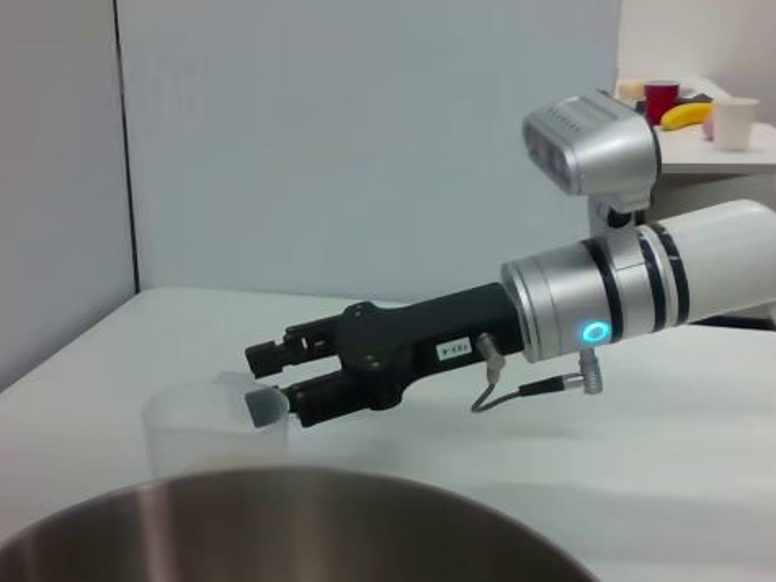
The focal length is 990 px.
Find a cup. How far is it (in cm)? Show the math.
Location: (734, 111)
Edge pixels: (735, 98), (735, 149)
Size in the image = 149 - 98 = 51 px
True size ≈ 8.3 cm
Distance from the camera = focal length * true size / size in the image = 990 * 8.3 / 51 = 161.1 cm
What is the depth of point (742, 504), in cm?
53.6
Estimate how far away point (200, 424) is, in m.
0.482
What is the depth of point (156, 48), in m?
0.822
